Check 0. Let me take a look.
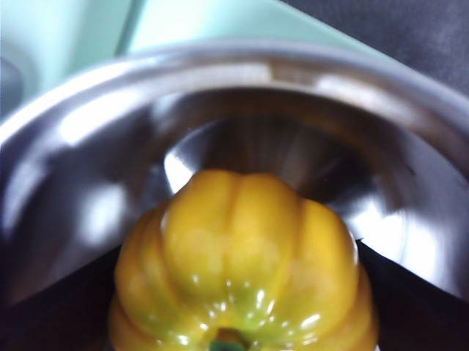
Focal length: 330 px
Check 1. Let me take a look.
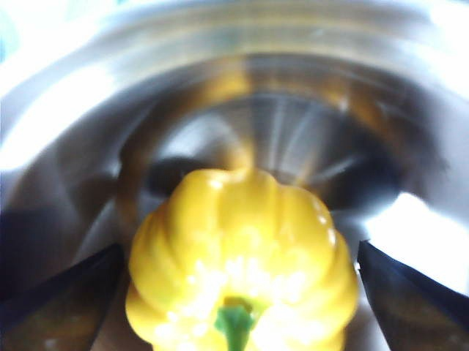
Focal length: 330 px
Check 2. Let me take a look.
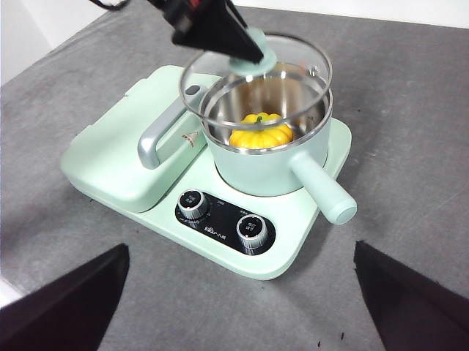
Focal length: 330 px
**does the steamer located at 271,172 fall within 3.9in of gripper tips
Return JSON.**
{"estimate": false}

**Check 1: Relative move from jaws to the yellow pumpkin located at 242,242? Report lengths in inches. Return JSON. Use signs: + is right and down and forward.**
{"right_in": 0.0, "down_in": -1.0, "forward_in": -1.2}

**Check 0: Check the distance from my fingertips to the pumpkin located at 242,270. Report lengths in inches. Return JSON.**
{"estimate_in": 2.0}

